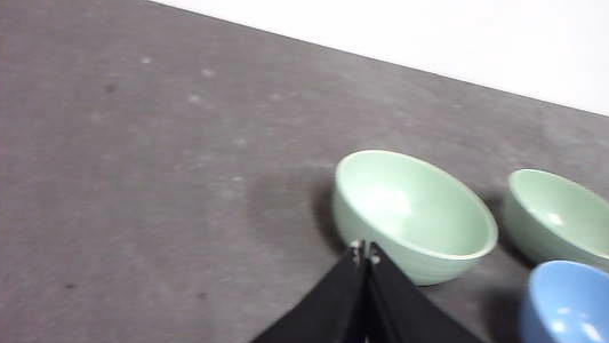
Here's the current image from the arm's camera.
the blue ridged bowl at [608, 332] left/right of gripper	Right.
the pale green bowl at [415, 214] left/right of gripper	Right.
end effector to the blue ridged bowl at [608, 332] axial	234 mm.
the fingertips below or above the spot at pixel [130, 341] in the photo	Above.
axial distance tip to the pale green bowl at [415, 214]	306 mm.
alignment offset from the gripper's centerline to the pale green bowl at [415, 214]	Right: 46 mm / down: 143 mm.
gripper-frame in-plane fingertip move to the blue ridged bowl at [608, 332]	Right: 199 mm / down: 213 mm.
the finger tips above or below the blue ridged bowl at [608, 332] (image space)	Above.
